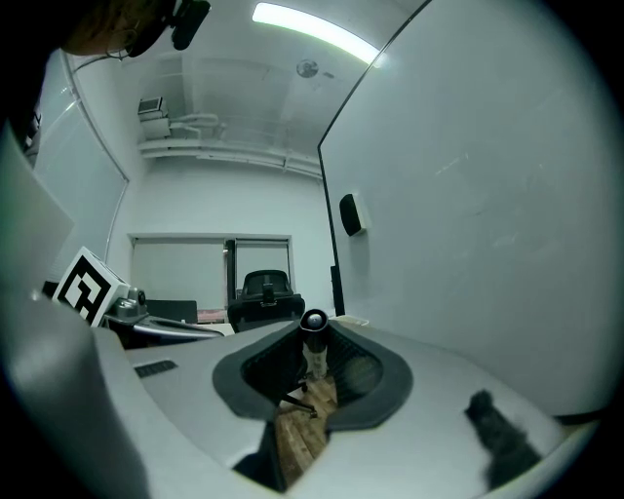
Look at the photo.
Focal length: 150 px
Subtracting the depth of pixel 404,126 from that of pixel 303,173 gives 2.111 m.
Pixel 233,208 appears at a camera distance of 1.764 m.
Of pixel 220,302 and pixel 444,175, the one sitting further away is pixel 220,302.
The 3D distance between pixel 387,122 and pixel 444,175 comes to 0.204 m.
